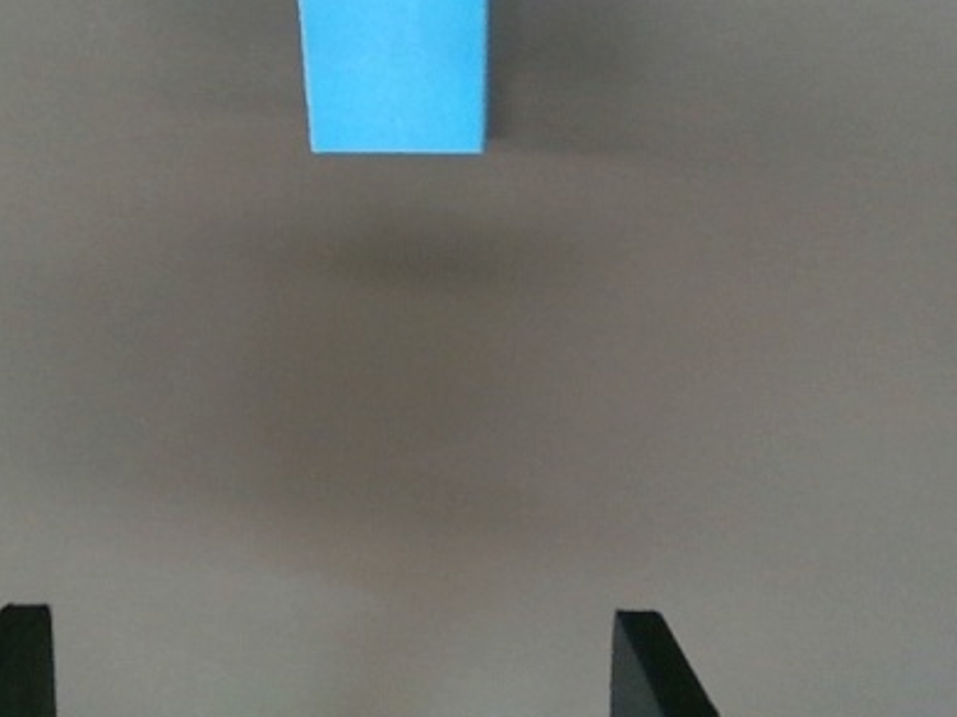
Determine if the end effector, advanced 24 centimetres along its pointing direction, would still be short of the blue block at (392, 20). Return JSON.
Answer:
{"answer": false}
